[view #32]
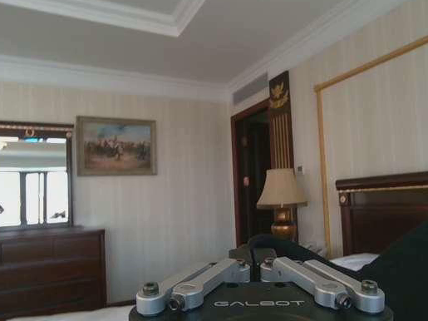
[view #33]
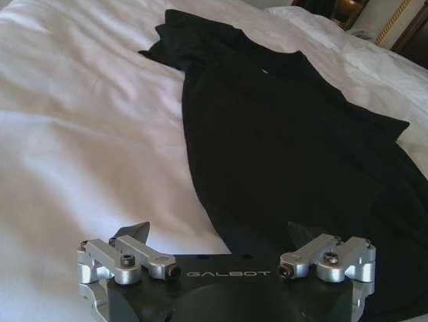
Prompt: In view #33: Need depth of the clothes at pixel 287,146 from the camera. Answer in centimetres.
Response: 43

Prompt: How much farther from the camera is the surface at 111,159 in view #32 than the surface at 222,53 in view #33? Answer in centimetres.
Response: 286

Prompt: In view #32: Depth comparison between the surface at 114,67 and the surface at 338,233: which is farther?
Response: surface at 114,67

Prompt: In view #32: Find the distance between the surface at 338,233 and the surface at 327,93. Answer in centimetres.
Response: 111

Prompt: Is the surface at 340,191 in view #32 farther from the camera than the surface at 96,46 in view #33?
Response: Yes

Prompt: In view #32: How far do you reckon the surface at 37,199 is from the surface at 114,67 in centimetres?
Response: 149

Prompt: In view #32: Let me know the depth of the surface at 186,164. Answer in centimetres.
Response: 379

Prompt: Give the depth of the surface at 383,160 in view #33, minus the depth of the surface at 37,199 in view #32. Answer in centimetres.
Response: -254

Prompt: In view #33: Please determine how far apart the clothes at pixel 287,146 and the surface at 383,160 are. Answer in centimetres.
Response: 22

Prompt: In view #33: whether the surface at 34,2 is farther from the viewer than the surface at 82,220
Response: Yes

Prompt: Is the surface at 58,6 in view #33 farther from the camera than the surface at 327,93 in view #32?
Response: No

